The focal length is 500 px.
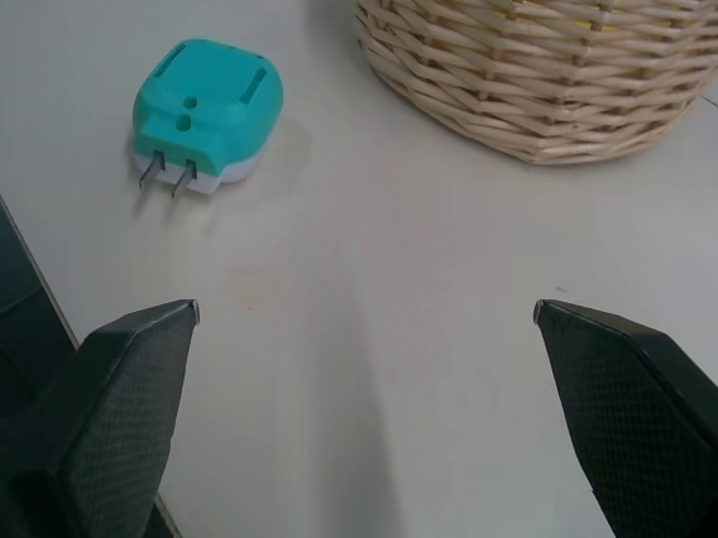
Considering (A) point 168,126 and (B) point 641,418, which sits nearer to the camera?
(B) point 641,418

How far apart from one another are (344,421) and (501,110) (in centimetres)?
16.4

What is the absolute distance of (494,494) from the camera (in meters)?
0.15

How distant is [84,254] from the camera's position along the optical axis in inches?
7.10

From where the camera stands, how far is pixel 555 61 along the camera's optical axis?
0.720 feet

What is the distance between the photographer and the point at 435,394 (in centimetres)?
16.9

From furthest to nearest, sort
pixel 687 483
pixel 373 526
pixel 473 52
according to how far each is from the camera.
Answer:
pixel 473 52 > pixel 373 526 > pixel 687 483

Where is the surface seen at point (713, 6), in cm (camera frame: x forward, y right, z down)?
(20.5, 14.2, -10.6)

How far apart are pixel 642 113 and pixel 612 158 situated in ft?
0.10

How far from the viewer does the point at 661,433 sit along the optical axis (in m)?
0.07

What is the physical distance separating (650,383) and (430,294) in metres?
0.12

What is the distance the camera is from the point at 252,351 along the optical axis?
0.559 feet

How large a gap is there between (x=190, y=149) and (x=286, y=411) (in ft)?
0.33

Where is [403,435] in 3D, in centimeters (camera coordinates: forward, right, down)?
(16.2, 1.5, 5.4)

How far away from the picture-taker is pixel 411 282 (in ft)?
0.64

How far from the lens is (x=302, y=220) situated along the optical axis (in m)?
0.20

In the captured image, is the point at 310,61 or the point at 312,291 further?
the point at 310,61

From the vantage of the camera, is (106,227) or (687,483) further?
(106,227)

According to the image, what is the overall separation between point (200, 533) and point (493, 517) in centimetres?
8.6

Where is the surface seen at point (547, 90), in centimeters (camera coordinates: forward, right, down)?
(22.7, 8.5, -8.1)

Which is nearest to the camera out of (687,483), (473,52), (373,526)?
(687,483)

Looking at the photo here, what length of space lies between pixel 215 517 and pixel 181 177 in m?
0.12

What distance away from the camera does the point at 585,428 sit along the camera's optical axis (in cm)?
8.4
